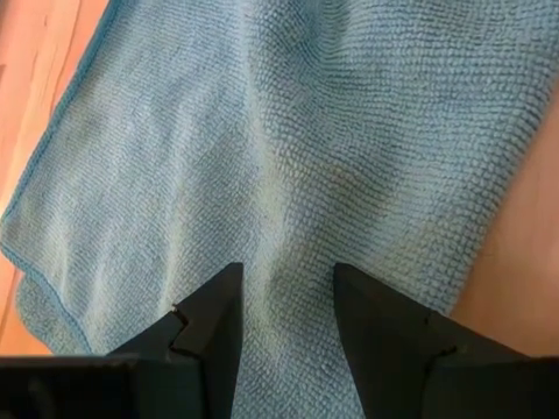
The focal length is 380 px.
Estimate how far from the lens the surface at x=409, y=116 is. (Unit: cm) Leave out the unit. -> 10.9
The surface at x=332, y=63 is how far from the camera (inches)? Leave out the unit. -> 4.8
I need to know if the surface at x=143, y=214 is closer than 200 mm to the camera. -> Yes
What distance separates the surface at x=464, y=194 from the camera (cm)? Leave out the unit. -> 9.7
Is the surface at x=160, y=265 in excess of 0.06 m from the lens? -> Yes
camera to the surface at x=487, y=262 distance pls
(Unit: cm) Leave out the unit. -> 9.6
